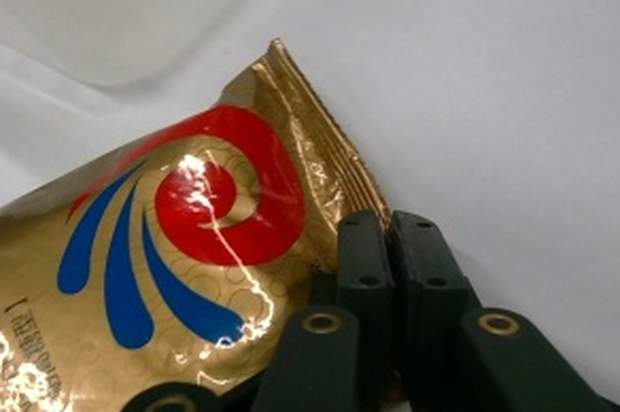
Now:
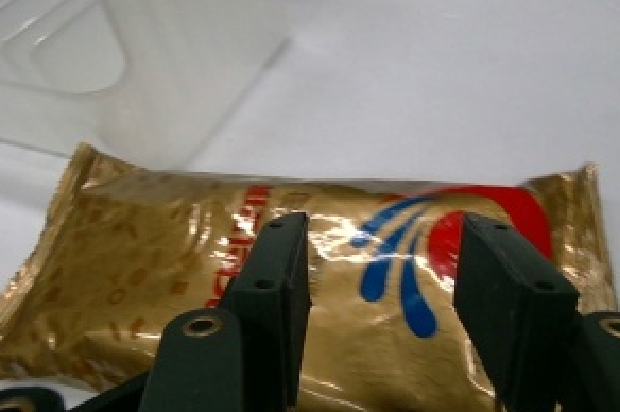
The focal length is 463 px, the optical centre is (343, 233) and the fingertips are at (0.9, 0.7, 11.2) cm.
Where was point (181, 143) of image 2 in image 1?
[157, 50]
